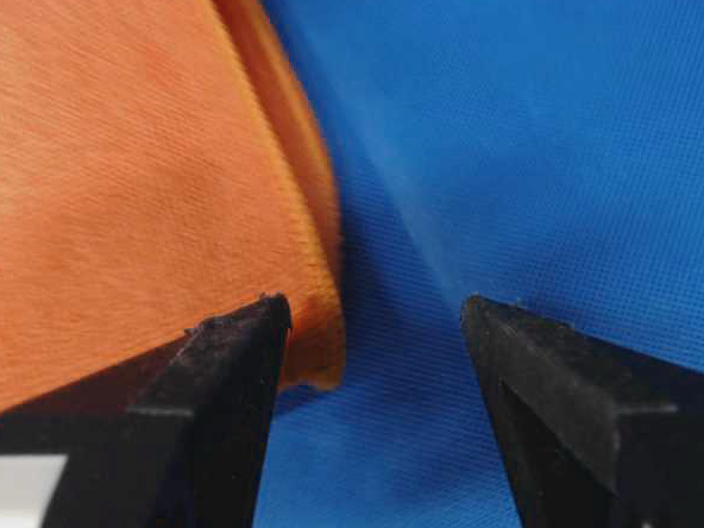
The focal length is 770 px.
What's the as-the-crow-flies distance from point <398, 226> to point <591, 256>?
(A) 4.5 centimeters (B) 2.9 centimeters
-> A
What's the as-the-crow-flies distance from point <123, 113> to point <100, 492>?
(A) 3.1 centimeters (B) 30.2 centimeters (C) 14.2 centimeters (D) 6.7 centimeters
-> C
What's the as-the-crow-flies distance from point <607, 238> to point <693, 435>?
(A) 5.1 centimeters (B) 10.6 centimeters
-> B
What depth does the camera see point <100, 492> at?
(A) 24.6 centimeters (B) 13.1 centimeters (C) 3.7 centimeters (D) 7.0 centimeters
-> D
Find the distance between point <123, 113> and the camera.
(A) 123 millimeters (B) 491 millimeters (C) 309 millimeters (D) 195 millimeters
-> D
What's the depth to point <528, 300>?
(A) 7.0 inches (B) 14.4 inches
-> A
